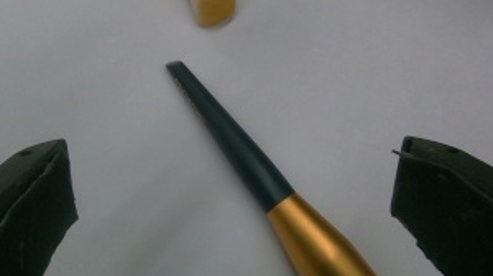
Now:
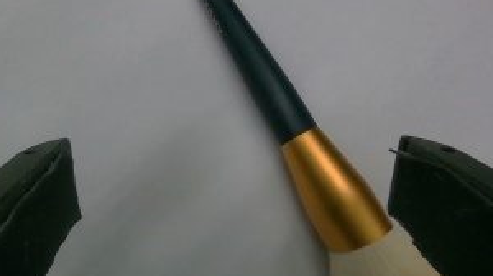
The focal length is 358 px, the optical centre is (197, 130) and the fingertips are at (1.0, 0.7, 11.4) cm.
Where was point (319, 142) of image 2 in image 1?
[300, 206]
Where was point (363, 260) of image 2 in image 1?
out of view
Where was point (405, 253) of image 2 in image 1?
out of view
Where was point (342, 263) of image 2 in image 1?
out of view
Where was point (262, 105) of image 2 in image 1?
[245, 179]
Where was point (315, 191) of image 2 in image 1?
[303, 252]
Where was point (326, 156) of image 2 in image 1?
[307, 219]
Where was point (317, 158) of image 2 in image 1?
[300, 221]
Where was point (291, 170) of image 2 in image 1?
[278, 233]
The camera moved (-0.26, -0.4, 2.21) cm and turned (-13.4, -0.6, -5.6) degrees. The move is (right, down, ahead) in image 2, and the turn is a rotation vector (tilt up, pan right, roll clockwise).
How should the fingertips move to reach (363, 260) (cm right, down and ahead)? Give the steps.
Same point in image 1: out of view, so can't triangulate
Estimated depth ≈ 12.8 cm
Right of the camera = (x − centre x) × depth ÷ focal length = (363 − 197) × 12.8 ÷ 358 = 5.9 cm
Down from the camera = (y − centre y) × depth ÷ focal length = (260 − 130) × 12.8 ÷ 358 = 4.6 cm
Offset = (right, down, depth) − fingertips = (5.9, 4.6, 12.8) − (1.0, 0.7, 11.4) = (4.9, 3.9, 1.4) cm
Between the fingers? no
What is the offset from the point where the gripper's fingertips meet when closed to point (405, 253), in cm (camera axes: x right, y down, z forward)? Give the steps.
Same point in image 1: out of view, so can't triangulate
Estimated depth ≈ 12.5 cm
Right of the camera = (x − centre x) × depth ÷ focal length = (405 − 197) × 12.5 ÷ 358 = 7.3 cm
Down from the camera = (y − centre y) × depth ÷ focal length = (253 − 130) × 12.5 ÷ 358 = 4.3 cm
Offset = (right, down, depth) − fingertips = (7.3, 4.3, 12.5) − (1.0, 0.7, 11.4) = (6.3, 3.6, 1.1) cm
Between the fingers? no
